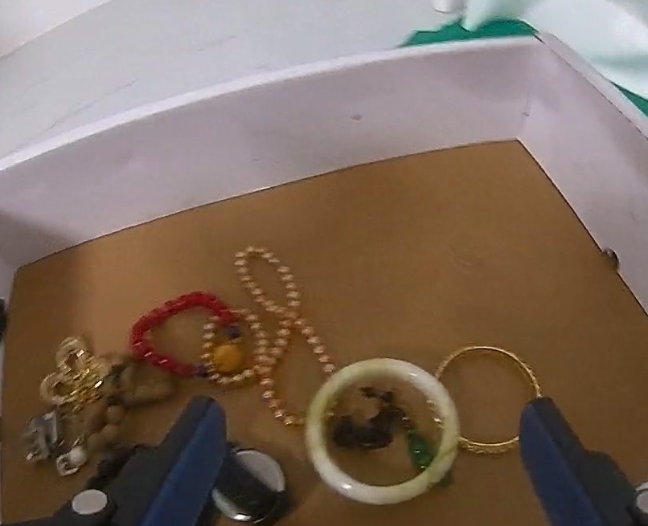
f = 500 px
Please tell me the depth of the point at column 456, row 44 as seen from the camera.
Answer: 32.0 centimetres
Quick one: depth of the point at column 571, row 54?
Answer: 30.9 centimetres
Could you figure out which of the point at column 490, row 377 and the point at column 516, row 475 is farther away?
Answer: the point at column 490, row 377
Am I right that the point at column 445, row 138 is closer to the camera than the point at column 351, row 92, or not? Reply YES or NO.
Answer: NO
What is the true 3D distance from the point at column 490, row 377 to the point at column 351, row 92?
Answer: 21.0 centimetres
